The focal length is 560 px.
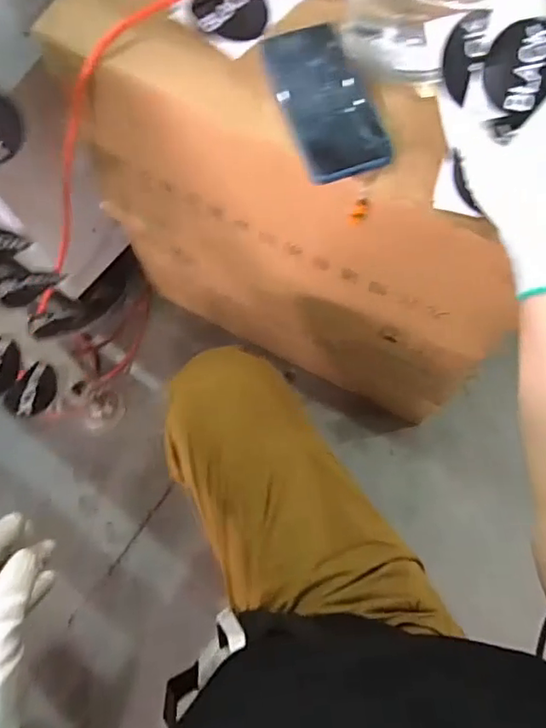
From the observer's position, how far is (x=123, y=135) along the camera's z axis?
594 mm

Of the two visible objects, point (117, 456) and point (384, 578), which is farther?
point (117, 456)

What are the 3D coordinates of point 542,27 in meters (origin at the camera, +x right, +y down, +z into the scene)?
(0.218, -0.272, 0.422)

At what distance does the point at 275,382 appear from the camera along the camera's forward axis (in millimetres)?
538

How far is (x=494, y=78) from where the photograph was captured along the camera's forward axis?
438mm

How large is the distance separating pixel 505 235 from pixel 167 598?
77.0cm

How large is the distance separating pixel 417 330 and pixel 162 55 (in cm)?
38.9

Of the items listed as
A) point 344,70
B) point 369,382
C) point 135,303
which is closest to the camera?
point 344,70

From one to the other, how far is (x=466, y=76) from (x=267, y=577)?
0.47m

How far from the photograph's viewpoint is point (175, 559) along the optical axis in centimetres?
94.3

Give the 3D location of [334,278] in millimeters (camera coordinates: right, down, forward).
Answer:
(69, -97, 617)

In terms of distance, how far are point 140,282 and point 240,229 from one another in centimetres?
48.4

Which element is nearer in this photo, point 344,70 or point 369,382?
point 344,70

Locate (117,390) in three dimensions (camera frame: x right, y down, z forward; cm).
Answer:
(-28.0, 4.5, 102.7)

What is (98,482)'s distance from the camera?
0.96 m

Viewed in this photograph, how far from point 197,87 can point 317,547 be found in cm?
43.8

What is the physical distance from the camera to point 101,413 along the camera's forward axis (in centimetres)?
100.4

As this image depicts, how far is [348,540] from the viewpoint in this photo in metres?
0.52

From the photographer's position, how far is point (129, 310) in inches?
40.95

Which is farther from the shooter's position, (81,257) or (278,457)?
(81,257)

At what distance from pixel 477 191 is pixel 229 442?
1.027 ft

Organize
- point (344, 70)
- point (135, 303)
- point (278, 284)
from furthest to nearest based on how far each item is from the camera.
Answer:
point (135, 303) > point (278, 284) > point (344, 70)

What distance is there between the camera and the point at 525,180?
0.37m
